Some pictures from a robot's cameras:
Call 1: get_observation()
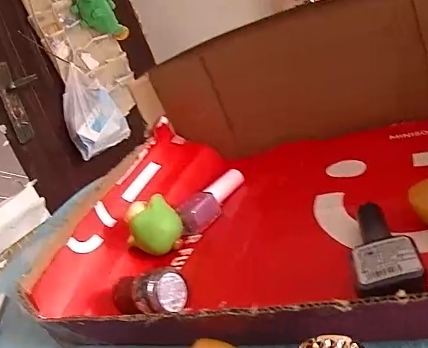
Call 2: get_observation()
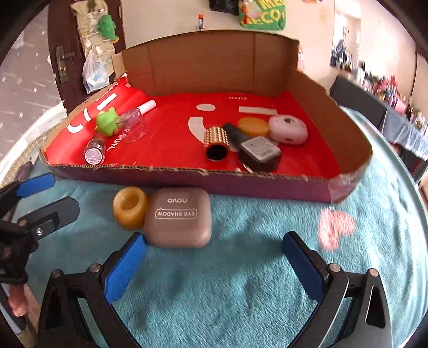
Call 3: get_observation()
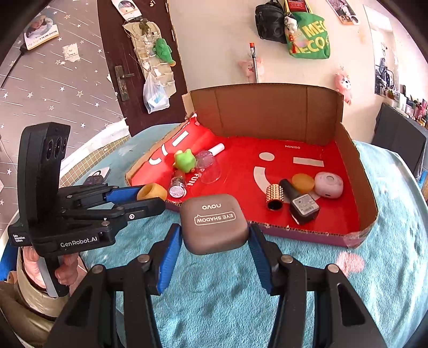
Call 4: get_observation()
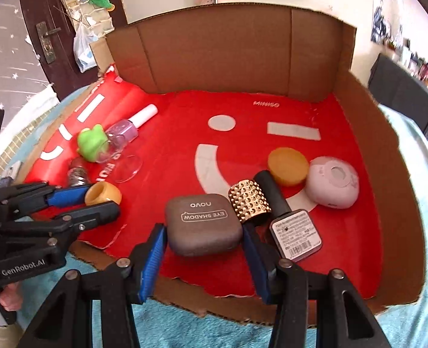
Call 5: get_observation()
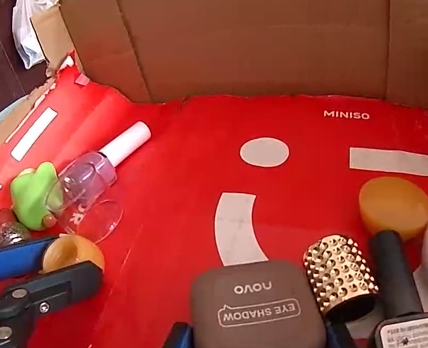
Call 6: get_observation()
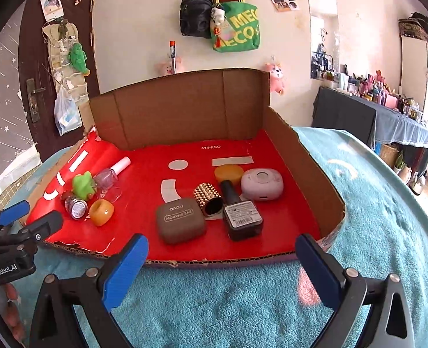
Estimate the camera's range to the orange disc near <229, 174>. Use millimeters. Around 227 millimetres.
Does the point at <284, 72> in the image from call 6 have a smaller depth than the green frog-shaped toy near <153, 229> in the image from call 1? No.
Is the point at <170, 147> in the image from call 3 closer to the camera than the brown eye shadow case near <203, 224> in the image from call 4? No.
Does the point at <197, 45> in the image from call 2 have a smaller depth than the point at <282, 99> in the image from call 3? Yes.
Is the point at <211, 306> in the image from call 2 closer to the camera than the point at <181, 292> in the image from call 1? Yes.
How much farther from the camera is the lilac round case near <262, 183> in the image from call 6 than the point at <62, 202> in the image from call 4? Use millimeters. 63 millimetres.
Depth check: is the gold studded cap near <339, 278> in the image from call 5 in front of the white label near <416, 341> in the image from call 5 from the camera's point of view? No.
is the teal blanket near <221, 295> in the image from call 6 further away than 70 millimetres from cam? Yes.
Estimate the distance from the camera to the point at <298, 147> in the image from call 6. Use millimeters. Around 169 millimetres.
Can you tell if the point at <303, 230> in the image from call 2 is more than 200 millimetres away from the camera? No.
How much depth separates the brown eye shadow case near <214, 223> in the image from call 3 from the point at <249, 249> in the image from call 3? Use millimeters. Around 74 millimetres.
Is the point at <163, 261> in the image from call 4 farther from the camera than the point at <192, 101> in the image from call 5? No.
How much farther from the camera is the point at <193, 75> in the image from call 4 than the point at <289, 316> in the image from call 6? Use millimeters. 155 millimetres.
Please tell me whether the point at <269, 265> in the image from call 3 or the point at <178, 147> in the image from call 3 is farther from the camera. The point at <178, 147> in the image from call 3.
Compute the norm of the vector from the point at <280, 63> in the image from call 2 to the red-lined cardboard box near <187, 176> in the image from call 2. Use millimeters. Around 289 millimetres.
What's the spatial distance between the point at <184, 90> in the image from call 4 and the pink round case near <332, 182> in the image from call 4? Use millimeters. Around 248 millimetres.
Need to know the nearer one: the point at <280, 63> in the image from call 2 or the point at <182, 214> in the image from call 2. The point at <182, 214> in the image from call 2.
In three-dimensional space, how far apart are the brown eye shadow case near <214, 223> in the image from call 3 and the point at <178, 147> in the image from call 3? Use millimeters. Around 282 millimetres.
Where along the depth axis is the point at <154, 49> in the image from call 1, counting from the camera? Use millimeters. Around 1604 millimetres.
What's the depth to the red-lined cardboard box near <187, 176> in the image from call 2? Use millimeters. Around 109 millimetres.
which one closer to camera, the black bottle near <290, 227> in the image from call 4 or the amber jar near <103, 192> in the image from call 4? The black bottle.
